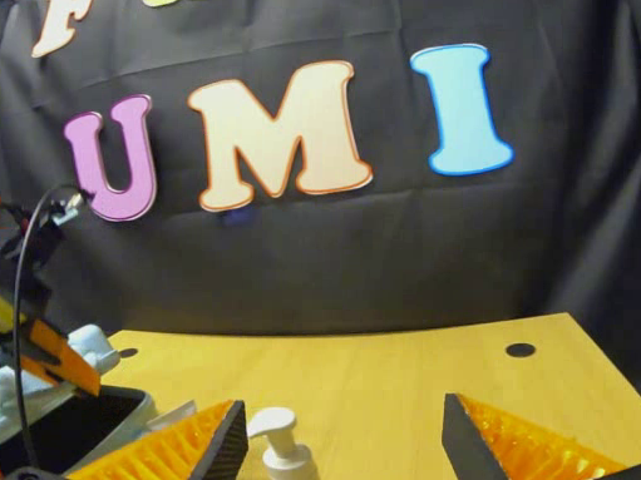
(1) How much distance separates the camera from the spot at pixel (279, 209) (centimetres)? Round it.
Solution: Looks like 82 cm.
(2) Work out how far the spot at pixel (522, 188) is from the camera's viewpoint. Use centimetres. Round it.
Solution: The spot at pixel (522, 188) sits about 71 cm away.
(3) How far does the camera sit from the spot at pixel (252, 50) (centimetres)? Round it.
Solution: The spot at pixel (252, 50) sits about 78 cm away.
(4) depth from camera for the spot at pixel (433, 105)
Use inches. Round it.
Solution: That's 29 in.
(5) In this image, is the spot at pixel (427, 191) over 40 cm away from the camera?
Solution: yes
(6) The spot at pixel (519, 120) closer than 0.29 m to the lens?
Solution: no
